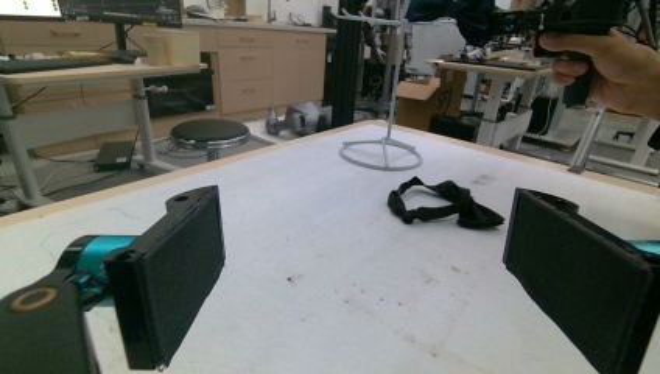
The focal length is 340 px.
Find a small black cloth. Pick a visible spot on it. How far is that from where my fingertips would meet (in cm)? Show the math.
Where the fingertips would meet: at (358, 209), depth ≈ 11.4 cm
Small black cloth: at (477, 217), depth ≈ 36.8 cm
Forward = object depth − fingertip depth = 36.8 − 11.4 = 25.4 cm
Right of the fingertips ≈ 15.0 cm
Down from the fingertips ≈ 2.6 cm
Total distance = √(forward² + right² + down²) = √(25.4² + 15.0² + 2.6²) = 29.6 cm
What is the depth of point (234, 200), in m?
0.392
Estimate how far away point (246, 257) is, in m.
0.298
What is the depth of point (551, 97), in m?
2.969
